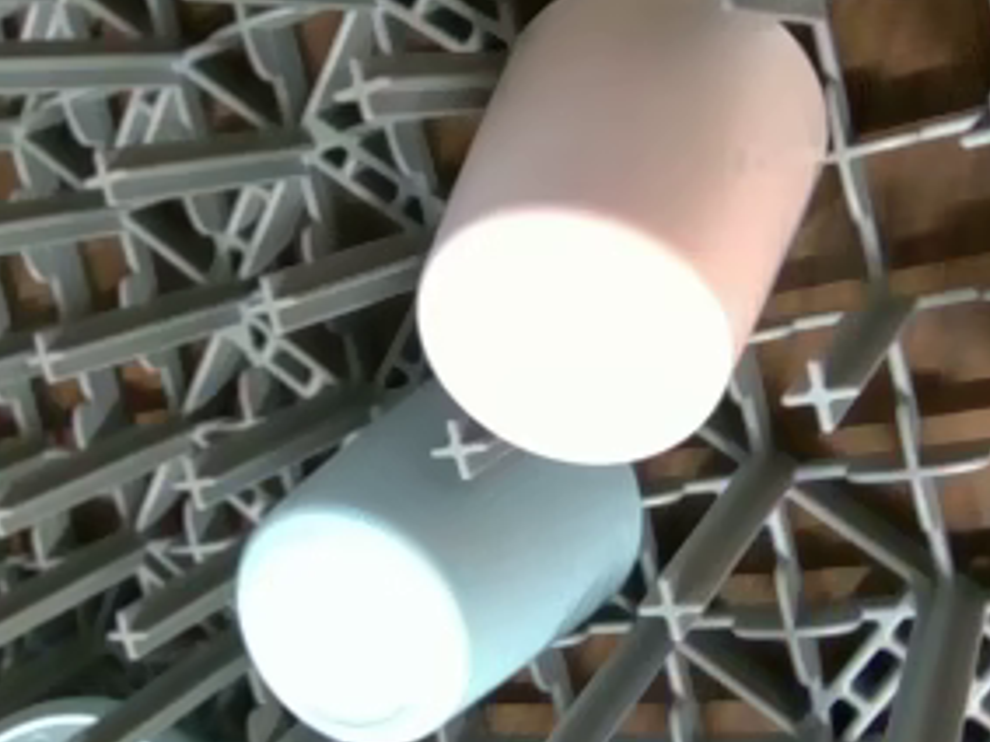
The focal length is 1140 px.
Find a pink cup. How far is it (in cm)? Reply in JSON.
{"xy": [648, 145], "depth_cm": 19.8}
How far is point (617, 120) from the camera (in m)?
0.201
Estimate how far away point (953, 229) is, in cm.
26.6
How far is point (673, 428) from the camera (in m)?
0.204
